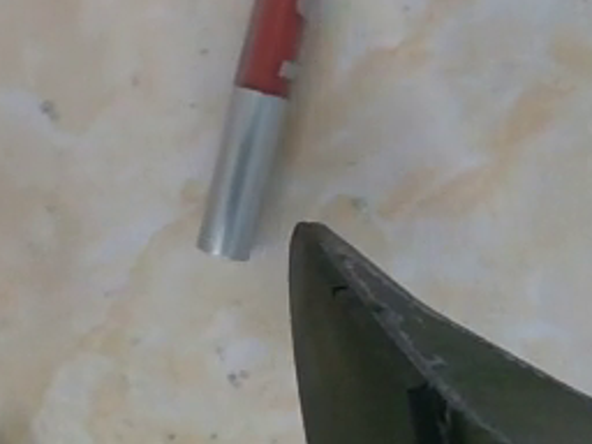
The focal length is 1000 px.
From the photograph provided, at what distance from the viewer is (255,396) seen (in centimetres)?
24.9

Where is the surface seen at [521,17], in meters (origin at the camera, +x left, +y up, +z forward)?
(-0.049, 0.046, 0.228)

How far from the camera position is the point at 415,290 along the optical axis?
9.37 inches

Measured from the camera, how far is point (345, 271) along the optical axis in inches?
4.83

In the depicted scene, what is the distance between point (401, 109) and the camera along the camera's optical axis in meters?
0.23

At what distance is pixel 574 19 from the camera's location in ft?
0.74

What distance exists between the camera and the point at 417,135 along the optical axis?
23.5 centimetres

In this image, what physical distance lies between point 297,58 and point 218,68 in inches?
0.90

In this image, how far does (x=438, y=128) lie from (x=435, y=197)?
0.052 ft

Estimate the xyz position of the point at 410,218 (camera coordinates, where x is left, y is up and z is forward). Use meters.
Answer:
(-0.025, 0.001, 0.237)

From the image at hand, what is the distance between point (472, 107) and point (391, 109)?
18 mm

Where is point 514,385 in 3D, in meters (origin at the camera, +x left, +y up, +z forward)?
(-0.019, -0.014, 0.094)

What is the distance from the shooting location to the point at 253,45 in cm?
23.0

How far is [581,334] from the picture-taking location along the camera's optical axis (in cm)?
23.1

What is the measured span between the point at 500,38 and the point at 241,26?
6.0 cm

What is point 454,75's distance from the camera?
0.23m

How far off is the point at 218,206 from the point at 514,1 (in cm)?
8.2
